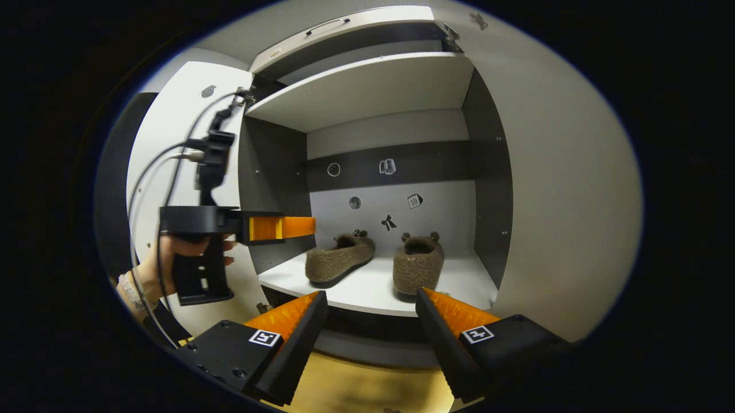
Note to self: check how much farther the spot at (330, 238) is from the camera than the spot at (348, 307). (in inches) Leave out the unit. Answer: 12.6
Note to self: check how much farther the spot at (294, 249) is from the camera than the spot at (284, 93). (in inches) Leave out the unit. Answer: 8.2
Note to self: check how much farther the spot at (328, 139) is from the camera than the spot at (460, 227). (in inches) Leave out the unit. Answer: 3.7
Estimate the camera's range to the spot at (253, 303). (in inches) Leave out the unit. Answer: 11.8
